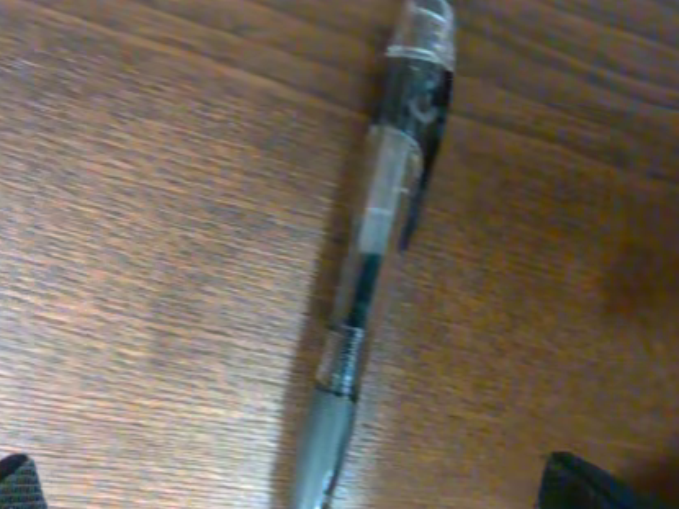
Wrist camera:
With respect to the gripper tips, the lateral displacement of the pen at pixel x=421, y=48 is 2 centimeters to the right.
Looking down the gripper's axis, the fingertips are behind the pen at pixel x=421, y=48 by 4 centimeters.
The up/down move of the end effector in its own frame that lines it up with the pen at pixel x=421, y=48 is 7 centimeters up.
